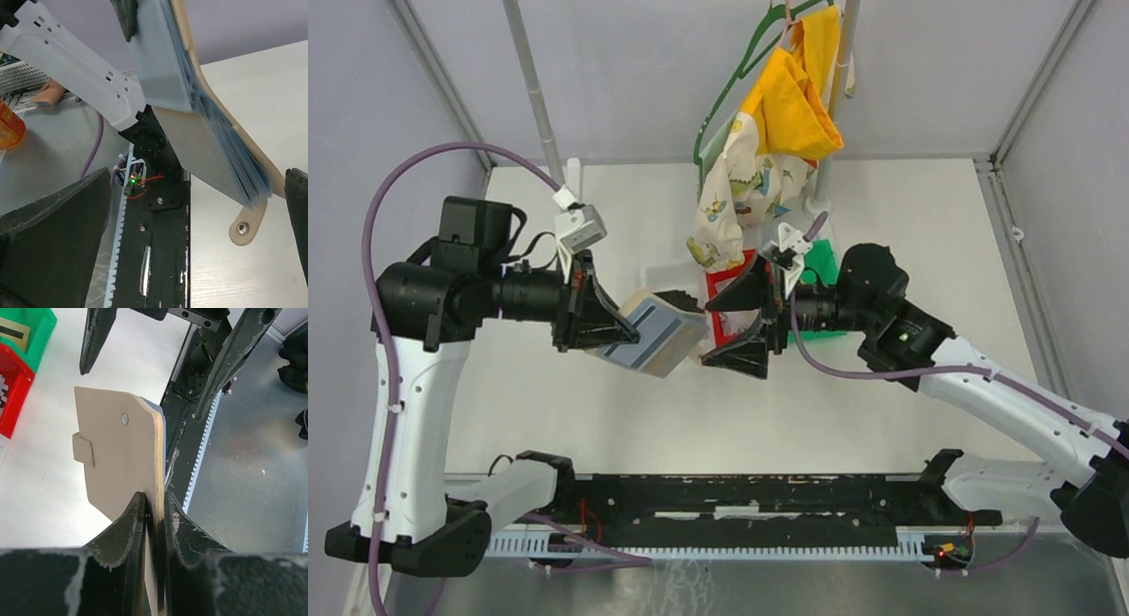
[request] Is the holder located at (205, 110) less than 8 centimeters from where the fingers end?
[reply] yes
